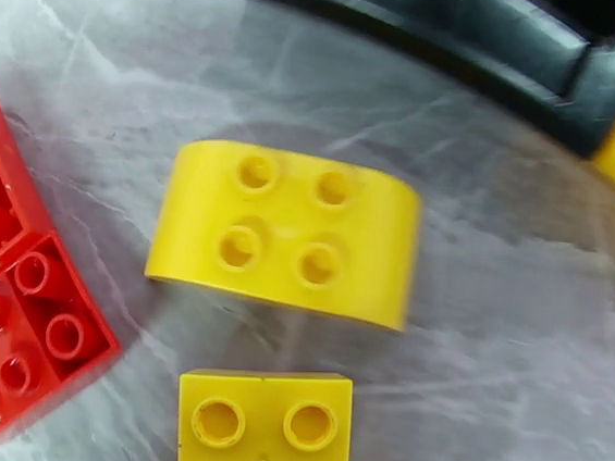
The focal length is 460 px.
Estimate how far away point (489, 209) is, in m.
0.11
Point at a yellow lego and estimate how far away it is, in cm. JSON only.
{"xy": [277, 226], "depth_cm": 9.3}
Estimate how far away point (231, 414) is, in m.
0.08
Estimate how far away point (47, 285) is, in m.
0.09
